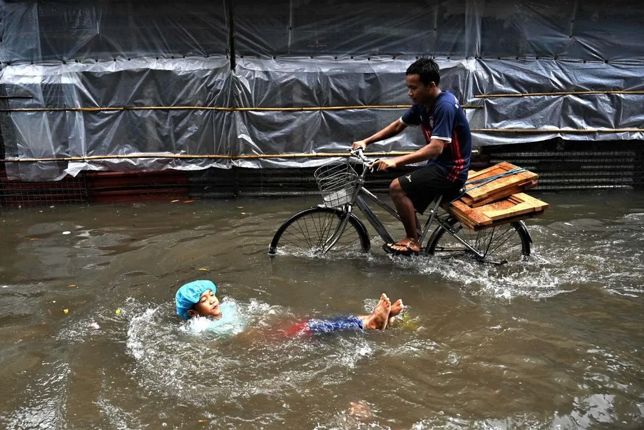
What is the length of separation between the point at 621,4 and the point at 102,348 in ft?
30.7

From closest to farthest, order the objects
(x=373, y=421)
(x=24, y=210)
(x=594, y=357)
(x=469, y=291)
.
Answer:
(x=373, y=421) → (x=594, y=357) → (x=469, y=291) → (x=24, y=210)

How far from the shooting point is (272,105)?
769 centimetres

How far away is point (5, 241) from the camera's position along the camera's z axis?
607 cm

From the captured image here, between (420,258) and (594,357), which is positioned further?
(420,258)

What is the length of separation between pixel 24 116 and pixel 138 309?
4981 millimetres

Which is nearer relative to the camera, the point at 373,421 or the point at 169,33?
the point at 373,421

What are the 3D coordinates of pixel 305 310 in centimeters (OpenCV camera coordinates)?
(-15, 87, 419)

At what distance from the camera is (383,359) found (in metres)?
3.38

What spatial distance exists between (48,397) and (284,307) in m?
1.92

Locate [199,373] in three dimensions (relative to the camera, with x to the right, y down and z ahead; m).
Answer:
(-0.86, 1.12, 3.25)

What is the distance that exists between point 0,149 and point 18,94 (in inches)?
37.8

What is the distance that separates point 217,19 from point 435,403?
22.4ft

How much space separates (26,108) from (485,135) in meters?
7.51

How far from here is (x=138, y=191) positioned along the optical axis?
7.85m

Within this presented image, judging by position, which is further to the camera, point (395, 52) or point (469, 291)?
point (395, 52)

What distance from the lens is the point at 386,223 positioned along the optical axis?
6.51 metres

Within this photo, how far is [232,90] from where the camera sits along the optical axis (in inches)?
298

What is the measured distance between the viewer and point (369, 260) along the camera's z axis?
17.1 feet

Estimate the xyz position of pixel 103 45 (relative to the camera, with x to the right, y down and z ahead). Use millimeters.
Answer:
(-3563, -2765, 7547)

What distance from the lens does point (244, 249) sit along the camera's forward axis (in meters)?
5.68

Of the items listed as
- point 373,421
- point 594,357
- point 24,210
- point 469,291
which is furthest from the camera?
point 24,210

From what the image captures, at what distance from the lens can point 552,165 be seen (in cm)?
827
